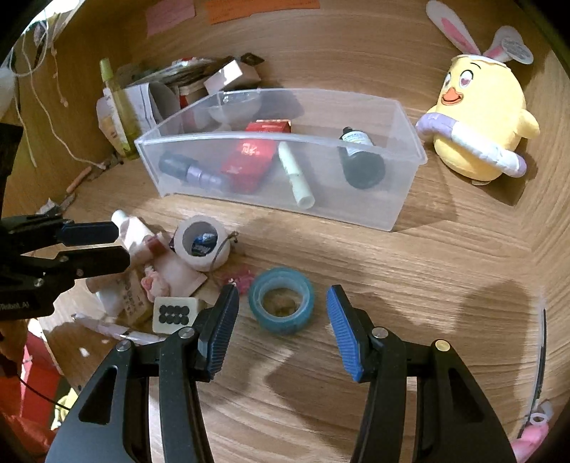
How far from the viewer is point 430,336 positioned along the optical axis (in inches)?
4.28

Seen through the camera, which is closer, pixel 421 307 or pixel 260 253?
pixel 421 307

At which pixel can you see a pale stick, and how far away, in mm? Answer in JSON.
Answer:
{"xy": [296, 178], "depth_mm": 161}

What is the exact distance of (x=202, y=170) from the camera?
188 mm

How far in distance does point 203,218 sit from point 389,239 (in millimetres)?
146

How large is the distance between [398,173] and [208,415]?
191 millimetres

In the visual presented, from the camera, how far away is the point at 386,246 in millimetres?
161

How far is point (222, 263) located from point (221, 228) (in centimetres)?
2.5

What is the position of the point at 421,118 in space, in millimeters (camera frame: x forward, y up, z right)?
(204, 148, 176)

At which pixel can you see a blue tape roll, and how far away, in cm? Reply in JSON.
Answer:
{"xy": [281, 301], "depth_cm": 14.0}

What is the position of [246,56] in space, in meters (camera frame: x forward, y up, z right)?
(0.271, 0.298, -0.056)

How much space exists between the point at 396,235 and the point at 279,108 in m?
0.221

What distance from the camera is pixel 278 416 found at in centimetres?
9.2

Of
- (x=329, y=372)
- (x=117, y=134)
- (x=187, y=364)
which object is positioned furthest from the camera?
(x=117, y=134)

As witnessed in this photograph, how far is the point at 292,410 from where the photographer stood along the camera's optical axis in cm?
9.4

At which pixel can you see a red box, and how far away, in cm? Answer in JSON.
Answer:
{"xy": [249, 160], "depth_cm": 16.1}

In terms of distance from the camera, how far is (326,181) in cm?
15.4

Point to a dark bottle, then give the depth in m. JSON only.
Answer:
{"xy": [360, 160], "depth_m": 0.129}

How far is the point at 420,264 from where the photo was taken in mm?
146

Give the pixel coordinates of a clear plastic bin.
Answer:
(285, 137)

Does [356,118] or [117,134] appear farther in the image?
[117,134]

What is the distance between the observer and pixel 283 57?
0.940 feet
